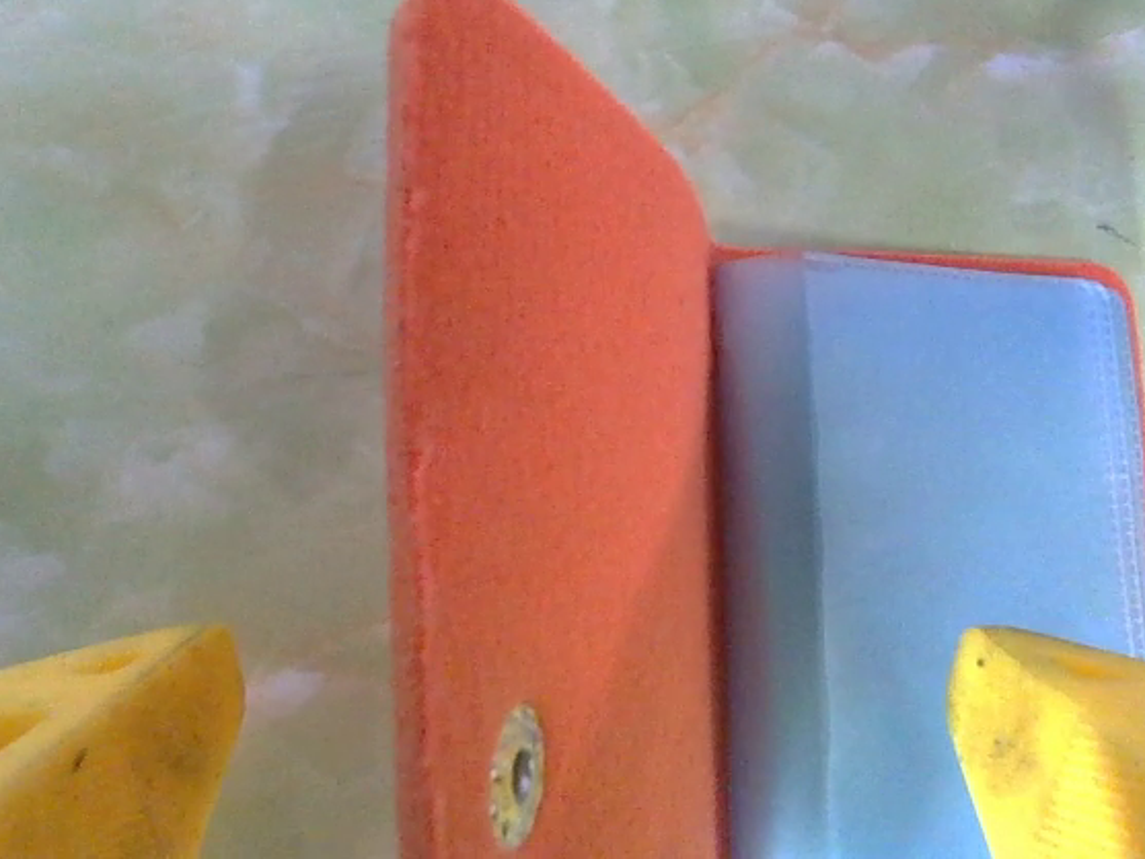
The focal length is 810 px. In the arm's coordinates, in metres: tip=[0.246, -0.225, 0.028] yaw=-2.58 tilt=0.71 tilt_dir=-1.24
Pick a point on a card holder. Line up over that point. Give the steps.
Card holder: at (934, 457)
Spot straight below the gripper: (571, 603)
Error right in the picture ≈ 0.048 m
Error up in the picture ≈ 0.020 m
Picture right, in the arm's axes = (cos(yaw), sin(yaw)) = (cos(-2.58), sin(-2.58)) = (-0.846, -0.533)
Picture up, in the arm's axes = (-sin(yaw), cos(yaw)) = (0.533, -0.846)
Move = error right * picture right + error up * picture up = 0.048 * (-0.846, -0.533) + 0.020 * (0.533, -0.846) = (-0.030, -0.043) m
New position = tip + move = (0.246, -0.225) + (-0.030, -0.043) = (0.216, -0.268) m
Length of the move = sqrt((-0.030)^2 + (-0.043)^2) = 0.052 m
Lined up before moving (within 0.02 m)? 0.052 >= 0.02, so no
